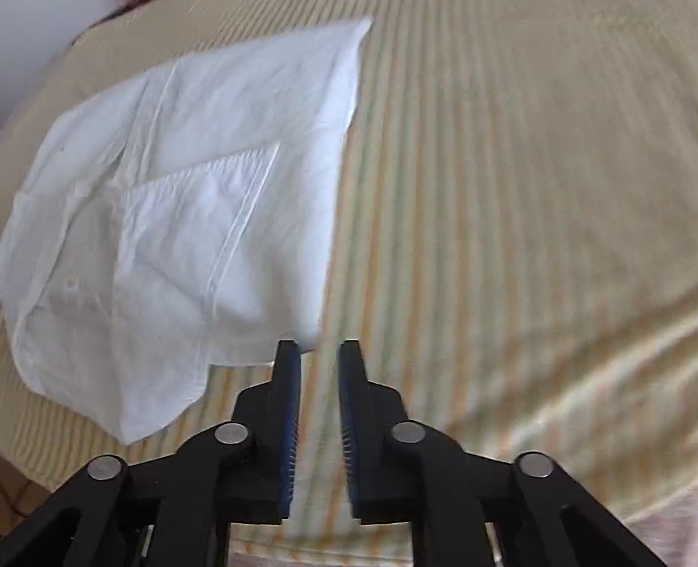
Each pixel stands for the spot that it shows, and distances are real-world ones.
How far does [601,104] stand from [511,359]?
12.5 centimetres

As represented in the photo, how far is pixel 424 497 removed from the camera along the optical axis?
65 mm

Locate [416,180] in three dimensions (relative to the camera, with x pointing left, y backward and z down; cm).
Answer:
(-2.9, -16.9, -4.3)

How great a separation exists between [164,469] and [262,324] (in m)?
0.084

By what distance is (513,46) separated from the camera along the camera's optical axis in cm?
18.3

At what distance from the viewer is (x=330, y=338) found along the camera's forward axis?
0.503 feet

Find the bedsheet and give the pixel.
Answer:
[561, 201]

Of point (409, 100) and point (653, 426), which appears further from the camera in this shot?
point (409, 100)

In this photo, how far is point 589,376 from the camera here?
0.116 meters

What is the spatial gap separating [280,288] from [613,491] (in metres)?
0.138

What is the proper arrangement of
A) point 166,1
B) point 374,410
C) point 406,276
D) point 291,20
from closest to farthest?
point 374,410, point 406,276, point 291,20, point 166,1

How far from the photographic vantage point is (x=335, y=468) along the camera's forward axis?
134 mm

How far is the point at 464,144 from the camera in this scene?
0.554 ft

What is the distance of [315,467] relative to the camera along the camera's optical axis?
13.6 centimetres

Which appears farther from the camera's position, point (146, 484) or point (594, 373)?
point (594, 373)

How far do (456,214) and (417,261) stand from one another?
0.025m

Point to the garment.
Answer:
[190, 216]

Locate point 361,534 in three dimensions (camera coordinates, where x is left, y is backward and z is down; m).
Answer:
(-0.006, -0.123, 0.086)

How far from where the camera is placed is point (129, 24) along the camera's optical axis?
0.387 meters
